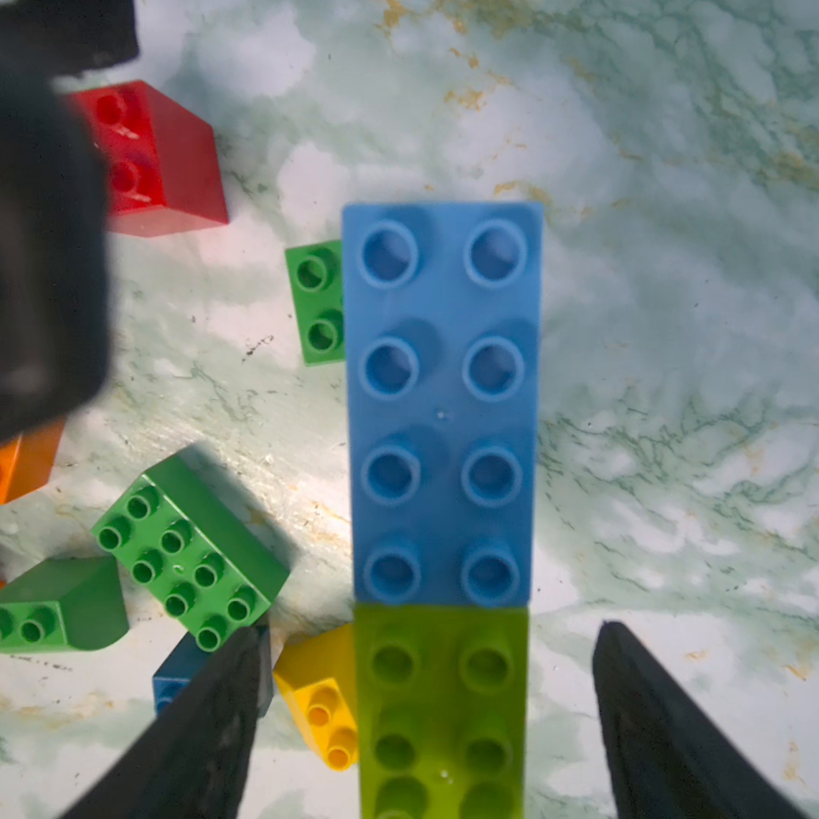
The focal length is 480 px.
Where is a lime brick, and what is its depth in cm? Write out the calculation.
Pixel: (442, 659)
Opposite edges: (358, 710), (525, 714)
Apparent size = sqrt((525 - 358)**2 + (714 - 710)**2) = 167 px
Real size ~ 3.0 cm
Distance = focal length * real size / apparent size = 480 * 3.0 / 167 = 8.6 cm
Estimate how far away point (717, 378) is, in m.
0.170
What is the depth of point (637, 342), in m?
0.170
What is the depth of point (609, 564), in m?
0.183
